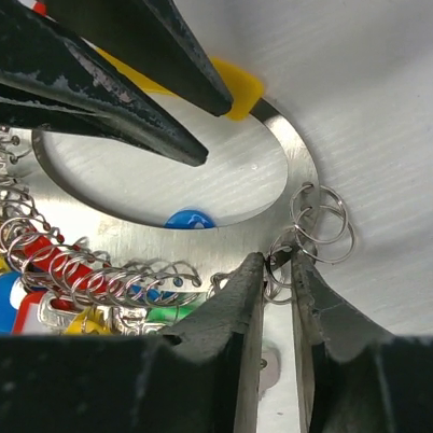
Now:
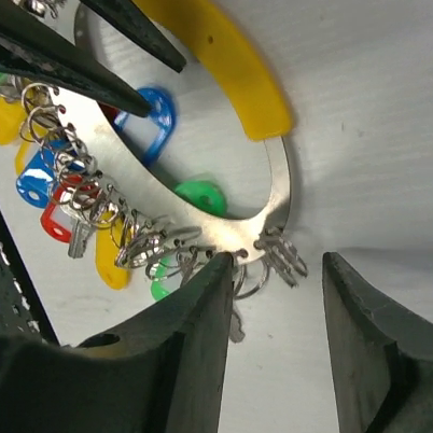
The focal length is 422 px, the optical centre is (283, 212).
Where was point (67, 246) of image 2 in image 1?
hidden
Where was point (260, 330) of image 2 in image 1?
[267, 411]
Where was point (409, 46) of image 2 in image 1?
[354, 111]
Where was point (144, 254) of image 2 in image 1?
hidden
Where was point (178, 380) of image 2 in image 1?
on the gripper
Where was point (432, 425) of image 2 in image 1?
on the gripper
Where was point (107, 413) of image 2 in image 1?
on the gripper
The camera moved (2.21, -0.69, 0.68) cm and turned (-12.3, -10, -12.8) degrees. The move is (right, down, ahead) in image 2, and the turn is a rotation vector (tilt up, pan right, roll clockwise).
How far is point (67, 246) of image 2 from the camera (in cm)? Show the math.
In image 1: hidden, so can't triangulate
Depth by eye: about 23.5 cm
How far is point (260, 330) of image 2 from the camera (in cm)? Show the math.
In image 1: (267, 411)
Lens distortion: small
Corrected for the turn = (267, 411) rotated by (12.3, 10, 12.8) degrees = (308, 310)
Parallax in x = 308 - 260 = 48 px
Pixels from centre = 308 - 283 = 25 px
Depth = (focal length * move right - pixels from centre * move ahead) / parallax = (422 * 2.21 - 25 * 0.68) / 48 = (932.62 - 17) / 48 = 915.62 / 48 = 19.1 cm
